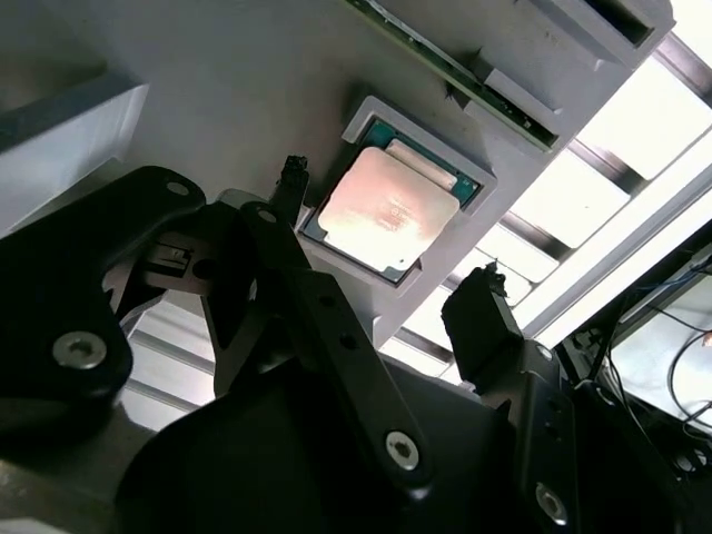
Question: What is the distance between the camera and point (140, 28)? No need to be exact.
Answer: The range from the camera to point (140, 28) is 15 cm.

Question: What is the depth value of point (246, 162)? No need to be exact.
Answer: From the viewpoint of this photo, point (246, 162) is 17 cm away.

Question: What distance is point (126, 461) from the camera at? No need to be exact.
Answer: From the viewpoint of this photo, point (126, 461) is 6 cm away.

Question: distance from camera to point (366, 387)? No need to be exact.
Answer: Measured from the camera, point (366, 387) is 7 cm away.

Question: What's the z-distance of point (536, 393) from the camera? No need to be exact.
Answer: The estimated depth of point (536, 393) from the camera is 9 cm.

